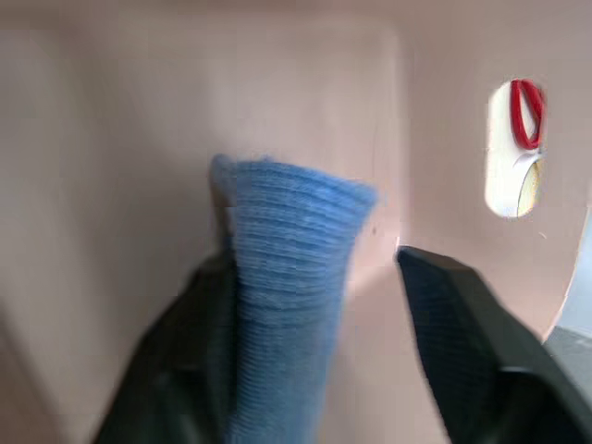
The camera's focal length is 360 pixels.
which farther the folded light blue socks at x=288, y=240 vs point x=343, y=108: point x=343, y=108
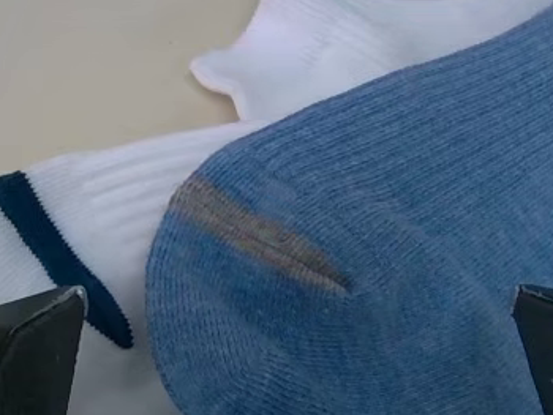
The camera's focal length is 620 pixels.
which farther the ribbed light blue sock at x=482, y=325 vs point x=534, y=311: the ribbed light blue sock at x=482, y=325
